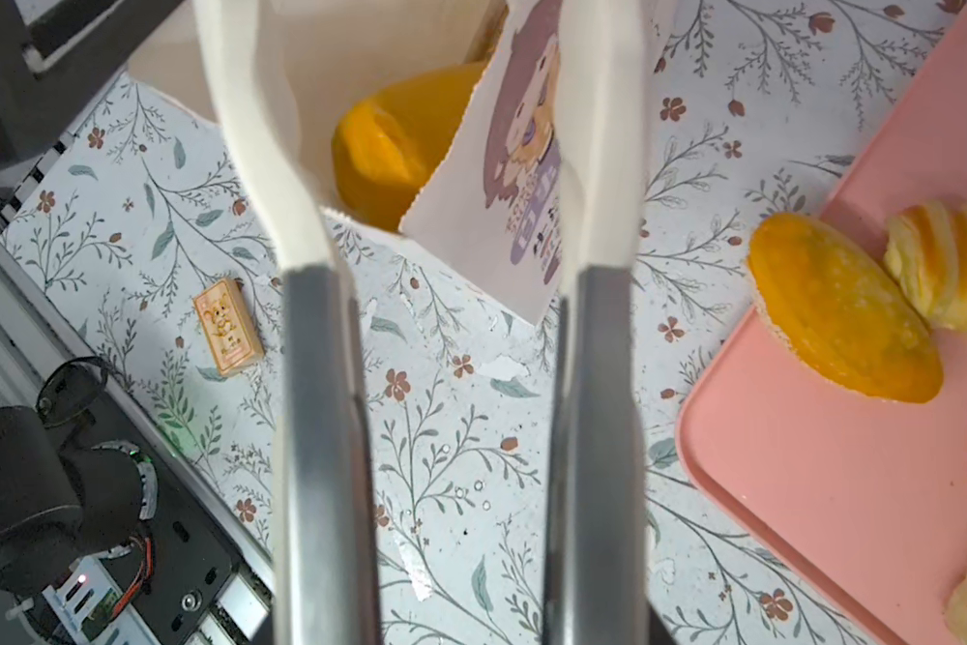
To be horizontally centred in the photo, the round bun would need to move left.
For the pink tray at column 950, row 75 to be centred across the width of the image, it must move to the left.
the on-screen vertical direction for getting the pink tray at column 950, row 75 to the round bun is down
